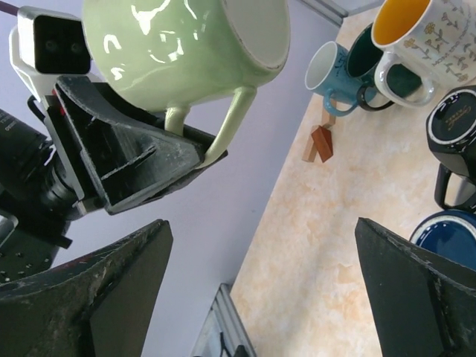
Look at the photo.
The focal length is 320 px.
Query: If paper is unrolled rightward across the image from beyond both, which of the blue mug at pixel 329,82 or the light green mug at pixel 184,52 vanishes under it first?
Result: The light green mug.
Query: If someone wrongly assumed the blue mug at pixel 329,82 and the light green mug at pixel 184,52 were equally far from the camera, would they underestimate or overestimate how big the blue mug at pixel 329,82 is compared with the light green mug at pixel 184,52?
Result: Underestimate.
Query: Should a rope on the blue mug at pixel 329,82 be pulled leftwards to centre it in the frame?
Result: Yes.
